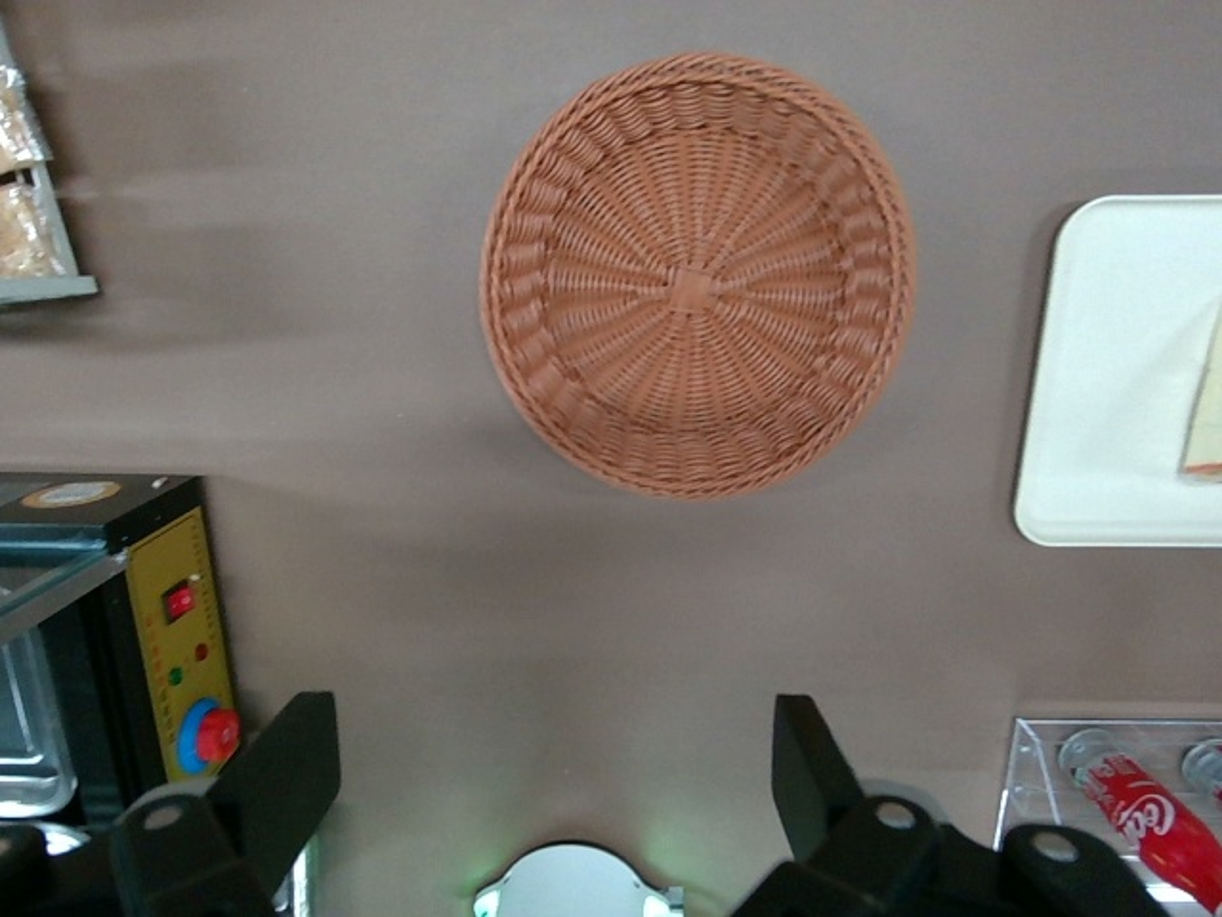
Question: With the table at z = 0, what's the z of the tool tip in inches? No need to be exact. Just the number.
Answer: 17

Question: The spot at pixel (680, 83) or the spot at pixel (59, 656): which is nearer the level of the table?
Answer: spot at pixel (680, 83)

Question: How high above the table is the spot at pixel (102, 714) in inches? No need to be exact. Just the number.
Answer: 5

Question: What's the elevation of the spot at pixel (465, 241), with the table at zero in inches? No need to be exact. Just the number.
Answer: 0

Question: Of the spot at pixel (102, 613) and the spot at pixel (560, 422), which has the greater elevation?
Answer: spot at pixel (102, 613)

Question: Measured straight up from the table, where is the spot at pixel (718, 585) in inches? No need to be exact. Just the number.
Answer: 0

